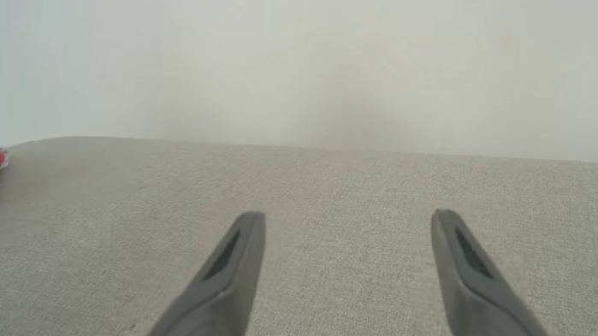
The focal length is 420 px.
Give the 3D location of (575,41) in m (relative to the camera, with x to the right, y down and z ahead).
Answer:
(0.295, -0.137, 0.414)

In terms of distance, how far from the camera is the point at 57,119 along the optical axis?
817 millimetres

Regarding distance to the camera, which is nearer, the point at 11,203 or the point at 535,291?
the point at 535,291

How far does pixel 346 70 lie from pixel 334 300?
367mm

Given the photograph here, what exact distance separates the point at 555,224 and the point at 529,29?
0.872ft

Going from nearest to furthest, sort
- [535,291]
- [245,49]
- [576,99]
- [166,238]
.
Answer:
1. [535,291]
2. [166,238]
3. [576,99]
4. [245,49]

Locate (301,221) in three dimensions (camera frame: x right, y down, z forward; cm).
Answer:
(0.2, 3.9, 30.7)

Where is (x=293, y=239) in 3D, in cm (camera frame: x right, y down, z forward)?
(-0.4, 4.9, 29.0)

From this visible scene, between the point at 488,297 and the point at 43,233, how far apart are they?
36.1cm

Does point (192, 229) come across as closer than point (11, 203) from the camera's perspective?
Yes

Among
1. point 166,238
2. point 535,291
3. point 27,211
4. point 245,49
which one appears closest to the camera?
point 535,291

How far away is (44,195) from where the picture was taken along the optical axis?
0.417 meters

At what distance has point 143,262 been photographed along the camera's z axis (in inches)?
11.63

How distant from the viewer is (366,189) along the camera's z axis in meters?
0.334

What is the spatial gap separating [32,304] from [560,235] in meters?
0.335

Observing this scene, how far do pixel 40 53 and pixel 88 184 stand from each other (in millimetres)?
454

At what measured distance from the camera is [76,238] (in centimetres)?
33.7

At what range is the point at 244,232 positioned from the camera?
0.325 feet

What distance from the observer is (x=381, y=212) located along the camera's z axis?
0.304 metres

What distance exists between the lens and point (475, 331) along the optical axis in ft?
0.251

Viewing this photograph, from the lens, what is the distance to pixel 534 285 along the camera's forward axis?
0.715 feet

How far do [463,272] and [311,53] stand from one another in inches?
19.54
